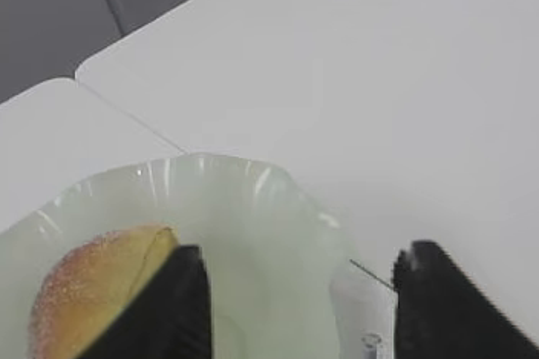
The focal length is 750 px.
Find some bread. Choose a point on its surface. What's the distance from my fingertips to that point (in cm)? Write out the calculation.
Where the fingertips would meet: at (298, 264), depth: about 12.1 cm
Bread: at (100, 275), depth: about 37.6 cm
Forward = object depth - fingertip depth = 37.6 - 12.1 = 25.5 cm
Right of the fingertips: about -10.1 cm
Down from the fingertips: about 5.8 cm
Distance = sqrt(forward^2 + right^2 + down^2) = sqrt(25.5^2 + (-10.1)^2 + 5.8^2) = 28.0 cm
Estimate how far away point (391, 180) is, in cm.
48.1
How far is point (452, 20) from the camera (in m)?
0.626
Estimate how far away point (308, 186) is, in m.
0.495
